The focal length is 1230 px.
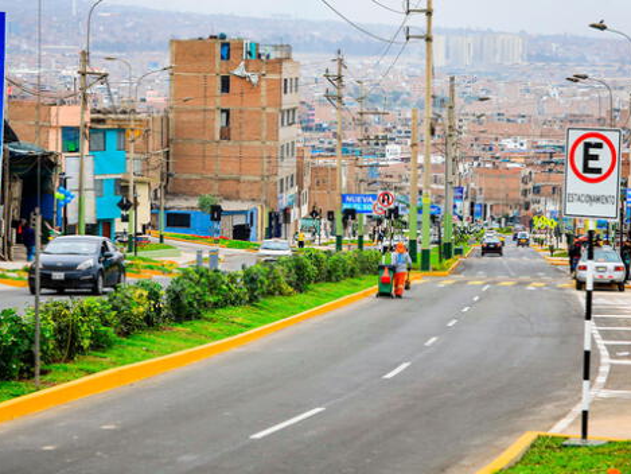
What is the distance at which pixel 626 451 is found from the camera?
12.0 m

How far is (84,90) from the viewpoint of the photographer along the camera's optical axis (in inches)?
1900

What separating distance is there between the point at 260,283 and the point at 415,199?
2283 cm

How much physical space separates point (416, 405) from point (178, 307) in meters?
8.50

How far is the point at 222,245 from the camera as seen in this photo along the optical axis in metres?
78.8

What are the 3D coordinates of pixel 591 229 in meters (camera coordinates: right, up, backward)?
(2.94, 0.08, -13.18)

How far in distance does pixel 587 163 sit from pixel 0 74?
6745 millimetres

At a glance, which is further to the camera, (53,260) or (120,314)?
(53,260)

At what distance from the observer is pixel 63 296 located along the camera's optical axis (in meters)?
30.4

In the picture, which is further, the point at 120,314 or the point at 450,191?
the point at 450,191

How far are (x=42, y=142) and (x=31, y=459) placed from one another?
69041 millimetres

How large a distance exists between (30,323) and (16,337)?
0.29m

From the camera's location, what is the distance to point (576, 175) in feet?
42.8

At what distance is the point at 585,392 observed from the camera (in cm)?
1301

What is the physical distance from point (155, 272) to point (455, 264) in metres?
24.7

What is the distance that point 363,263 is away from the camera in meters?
44.7

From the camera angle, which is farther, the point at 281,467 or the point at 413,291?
the point at 413,291

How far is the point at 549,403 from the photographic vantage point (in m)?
16.5

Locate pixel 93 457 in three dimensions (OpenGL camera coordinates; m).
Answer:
(-2.20, -2.18, -12.06)

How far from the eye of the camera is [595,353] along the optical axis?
74.3 feet

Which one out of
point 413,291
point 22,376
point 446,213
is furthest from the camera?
point 446,213

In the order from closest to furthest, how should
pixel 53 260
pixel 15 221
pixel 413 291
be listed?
pixel 53 260, pixel 413 291, pixel 15 221

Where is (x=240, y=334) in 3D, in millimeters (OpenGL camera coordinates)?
(-1432, -1854, -23276)
